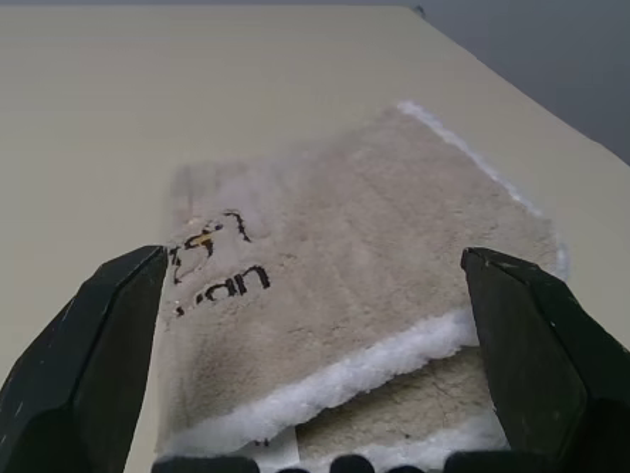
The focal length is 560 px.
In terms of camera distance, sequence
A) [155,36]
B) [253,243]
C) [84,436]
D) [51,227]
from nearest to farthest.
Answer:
1. [84,436]
2. [253,243]
3. [51,227]
4. [155,36]

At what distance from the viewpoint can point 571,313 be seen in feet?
0.33

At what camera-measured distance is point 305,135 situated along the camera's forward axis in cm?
48.0

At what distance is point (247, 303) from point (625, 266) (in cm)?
26.4

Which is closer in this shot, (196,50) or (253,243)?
(253,243)

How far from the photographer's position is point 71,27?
0.74 m

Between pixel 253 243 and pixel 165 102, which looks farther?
pixel 165 102

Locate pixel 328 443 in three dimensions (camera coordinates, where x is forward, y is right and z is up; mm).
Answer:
(161, 3, -59)

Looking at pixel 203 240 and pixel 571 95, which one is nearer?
pixel 203 240

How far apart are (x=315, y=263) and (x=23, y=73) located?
0.55 metres

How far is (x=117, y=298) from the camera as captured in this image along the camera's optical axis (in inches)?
3.80

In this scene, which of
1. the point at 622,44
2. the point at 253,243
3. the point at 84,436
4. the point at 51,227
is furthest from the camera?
the point at 622,44

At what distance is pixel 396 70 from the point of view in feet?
2.14

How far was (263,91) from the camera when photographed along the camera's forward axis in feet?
1.85

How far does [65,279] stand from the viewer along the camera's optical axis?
0.962 ft

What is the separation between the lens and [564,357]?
90mm

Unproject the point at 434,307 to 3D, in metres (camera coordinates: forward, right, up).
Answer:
(0.163, 0.033, -0.020)

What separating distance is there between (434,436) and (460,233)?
64 millimetres

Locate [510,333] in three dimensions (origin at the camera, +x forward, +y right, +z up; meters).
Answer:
(0.108, 0.036, -0.018)

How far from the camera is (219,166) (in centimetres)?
26.9

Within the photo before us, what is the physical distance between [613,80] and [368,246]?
115.3cm
